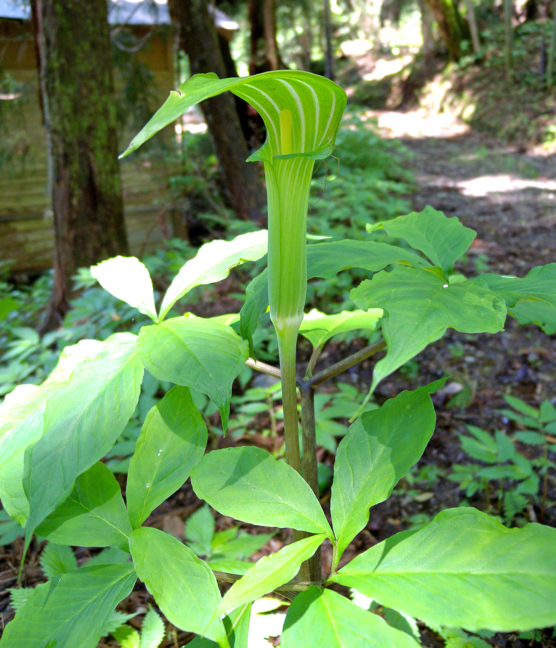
Work out how far the sunlit leaf at column 214, row 264 is from the green flower tube at column 287, row 186.
About 3.9 in apart.
Which is closer: the green flower tube, the plant stem at column 309, row 465?
The green flower tube is the nearer one.
distance from camera to the sunlit leaf at column 214, row 264?
The sunlit leaf at column 214, row 264 sits about 17.3 in away.
Estimate the distance from the camera to the shaded leaf at column 80, row 418.
That's 14.1 in.
